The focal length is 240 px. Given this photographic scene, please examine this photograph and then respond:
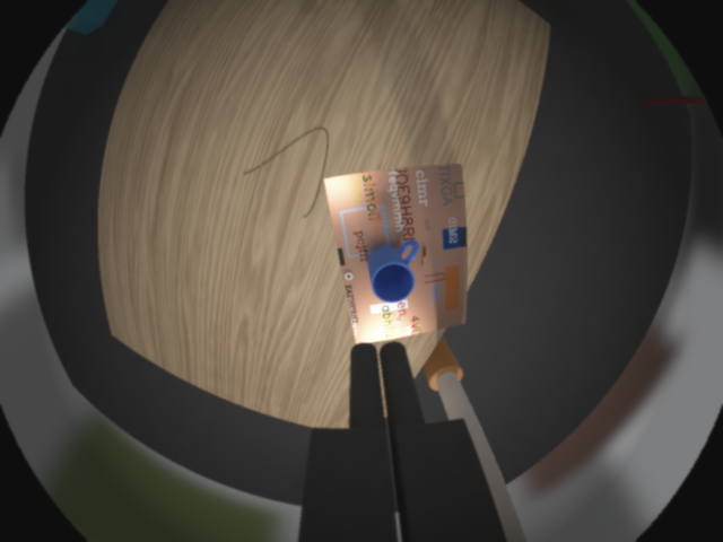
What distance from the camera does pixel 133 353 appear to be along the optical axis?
1.30 m

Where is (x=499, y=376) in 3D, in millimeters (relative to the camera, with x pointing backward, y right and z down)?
(-1436, 1016, 776)

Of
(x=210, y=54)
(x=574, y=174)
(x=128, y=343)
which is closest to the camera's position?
(x=210, y=54)

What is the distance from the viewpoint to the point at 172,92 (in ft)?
0.95

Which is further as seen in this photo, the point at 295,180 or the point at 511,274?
the point at 511,274

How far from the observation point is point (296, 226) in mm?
410

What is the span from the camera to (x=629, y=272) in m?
1.22

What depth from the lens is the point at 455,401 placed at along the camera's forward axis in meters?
0.43

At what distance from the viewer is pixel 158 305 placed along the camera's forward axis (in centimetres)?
45.6

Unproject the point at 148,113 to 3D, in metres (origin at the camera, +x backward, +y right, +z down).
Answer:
(-0.297, -0.477, -0.353)

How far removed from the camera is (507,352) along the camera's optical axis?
1.36 m

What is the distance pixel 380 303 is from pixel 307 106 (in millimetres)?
392

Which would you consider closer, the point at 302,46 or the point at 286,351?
the point at 302,46

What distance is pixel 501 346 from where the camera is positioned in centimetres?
132.8

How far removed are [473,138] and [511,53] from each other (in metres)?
0.26

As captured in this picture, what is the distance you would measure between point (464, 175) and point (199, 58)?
0.60 m

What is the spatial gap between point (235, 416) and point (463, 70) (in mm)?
2308

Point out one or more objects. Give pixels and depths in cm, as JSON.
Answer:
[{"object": "mug", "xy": [392, 276], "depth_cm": 44.5}]
